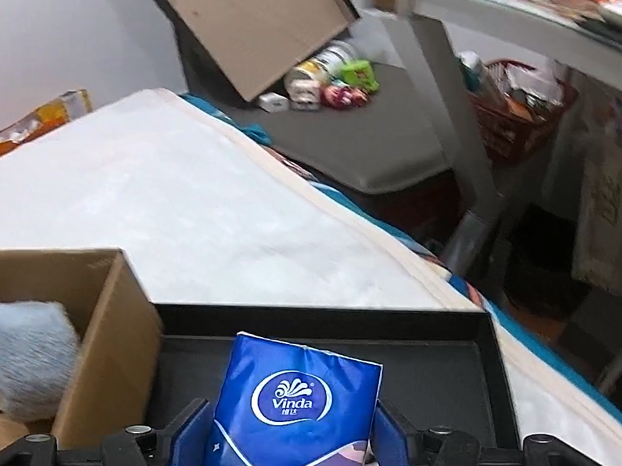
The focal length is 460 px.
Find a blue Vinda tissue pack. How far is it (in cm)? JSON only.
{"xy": [284, 455], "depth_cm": 11.9}
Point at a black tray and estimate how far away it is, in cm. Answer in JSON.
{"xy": [442, 363], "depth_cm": 31.8}
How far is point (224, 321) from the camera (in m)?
0.331
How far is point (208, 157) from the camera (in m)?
0.528
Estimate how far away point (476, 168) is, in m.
0.550
